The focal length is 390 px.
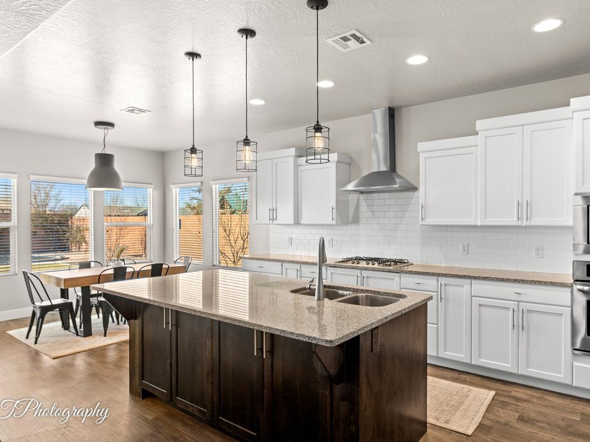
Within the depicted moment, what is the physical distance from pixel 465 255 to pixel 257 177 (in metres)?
2.99

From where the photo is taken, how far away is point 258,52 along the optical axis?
123 inches

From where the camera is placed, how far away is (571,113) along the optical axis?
324 centimetres

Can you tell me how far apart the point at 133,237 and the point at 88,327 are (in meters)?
2.65

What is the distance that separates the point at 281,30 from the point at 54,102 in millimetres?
3138

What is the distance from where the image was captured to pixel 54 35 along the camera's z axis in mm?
2834

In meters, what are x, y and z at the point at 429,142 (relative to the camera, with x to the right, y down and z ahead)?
(1.45, -0.85, 4.16)

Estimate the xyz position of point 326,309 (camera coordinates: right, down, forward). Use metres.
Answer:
(0.19, 0.52, 2.28)

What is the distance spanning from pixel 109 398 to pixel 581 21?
448 cm

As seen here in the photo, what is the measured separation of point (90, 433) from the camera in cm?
271

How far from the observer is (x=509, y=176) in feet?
11.8

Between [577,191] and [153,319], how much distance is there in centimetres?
353

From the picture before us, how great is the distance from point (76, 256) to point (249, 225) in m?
2.92

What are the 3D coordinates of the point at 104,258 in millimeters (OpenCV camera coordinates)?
(-3313, 655, 6920)

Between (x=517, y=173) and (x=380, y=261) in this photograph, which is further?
(x=380, y=261)

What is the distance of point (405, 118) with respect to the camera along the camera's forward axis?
4.63 metres

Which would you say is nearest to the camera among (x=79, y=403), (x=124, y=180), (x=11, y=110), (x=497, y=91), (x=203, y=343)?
(x=203, y=343)

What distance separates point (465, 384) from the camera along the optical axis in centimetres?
344

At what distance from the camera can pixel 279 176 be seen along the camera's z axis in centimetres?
545

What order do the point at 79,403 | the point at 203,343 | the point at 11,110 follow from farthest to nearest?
the point at 11,110 > the point at 79,403 > the point at 203,343

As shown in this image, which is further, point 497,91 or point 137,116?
point 137,116

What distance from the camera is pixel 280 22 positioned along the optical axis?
2.64 meters

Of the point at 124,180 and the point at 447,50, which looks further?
the point at 124,180
